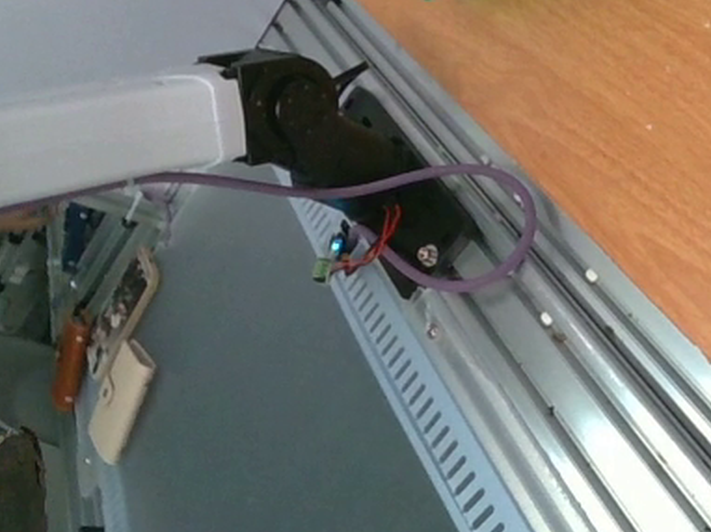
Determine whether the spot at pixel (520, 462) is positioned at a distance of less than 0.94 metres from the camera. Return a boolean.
True
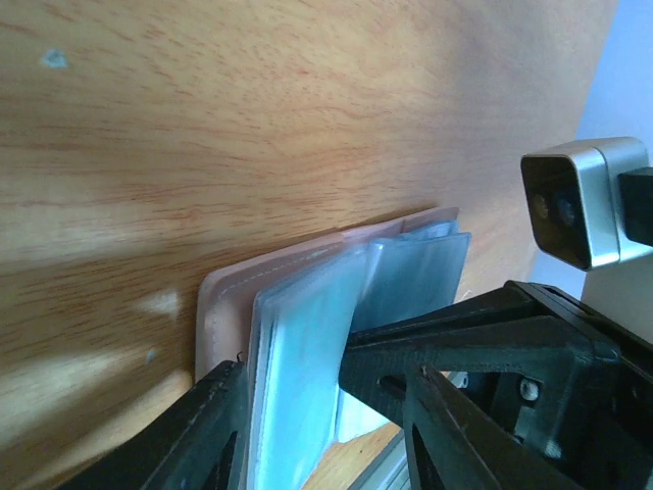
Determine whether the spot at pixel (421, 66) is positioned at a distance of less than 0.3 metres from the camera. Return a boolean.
True
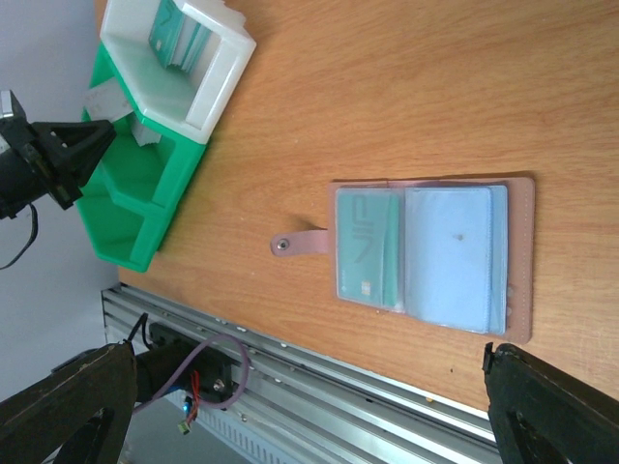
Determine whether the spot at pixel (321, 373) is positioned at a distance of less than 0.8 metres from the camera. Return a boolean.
True
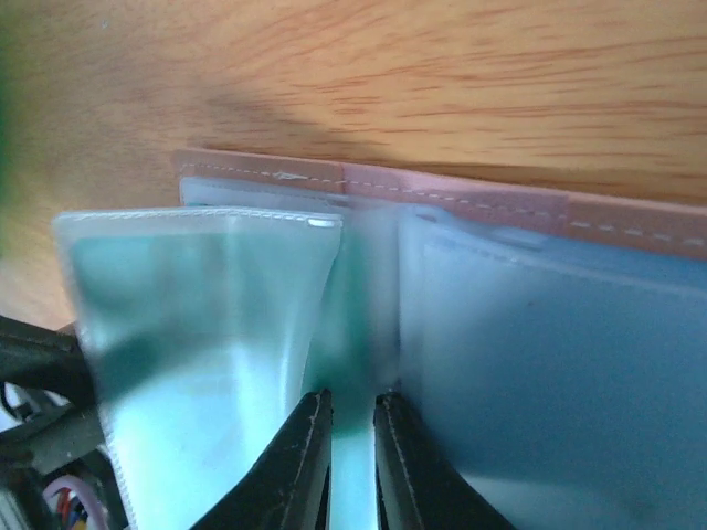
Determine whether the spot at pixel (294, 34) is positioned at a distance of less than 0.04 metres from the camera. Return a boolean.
False
